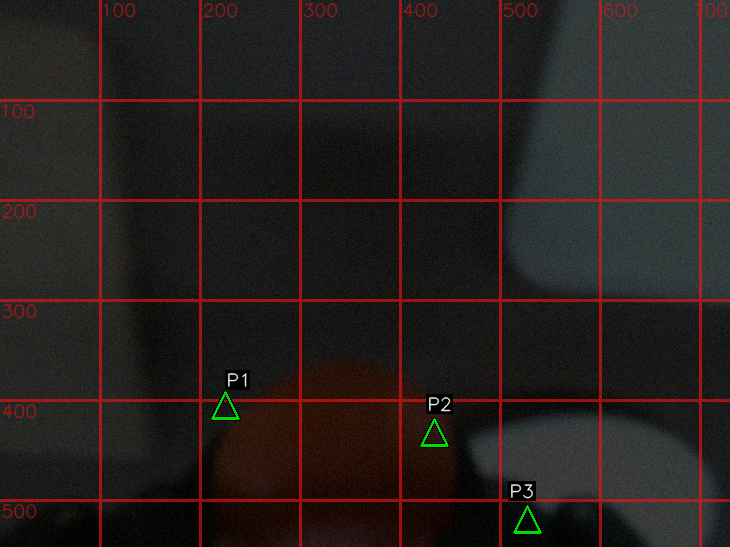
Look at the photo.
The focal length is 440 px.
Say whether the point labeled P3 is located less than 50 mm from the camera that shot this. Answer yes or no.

No.

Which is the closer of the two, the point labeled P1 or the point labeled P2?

The point labeled P2.

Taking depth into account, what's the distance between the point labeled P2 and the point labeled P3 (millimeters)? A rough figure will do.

32 mm.

